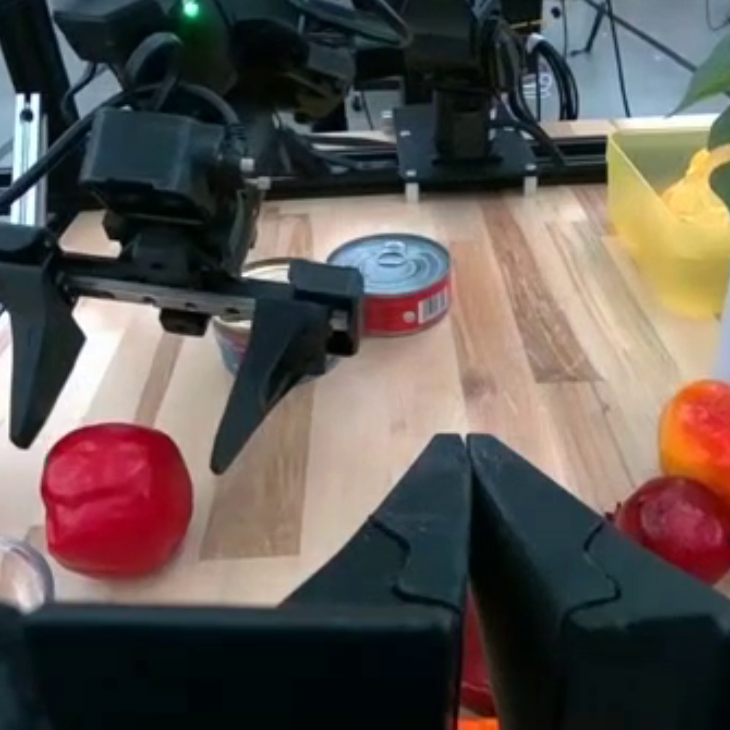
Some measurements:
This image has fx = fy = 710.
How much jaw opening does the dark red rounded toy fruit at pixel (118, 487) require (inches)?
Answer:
Around 2.3 in, I'd say.
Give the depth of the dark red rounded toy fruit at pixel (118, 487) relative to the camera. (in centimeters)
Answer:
Maybe 29.0 cm.
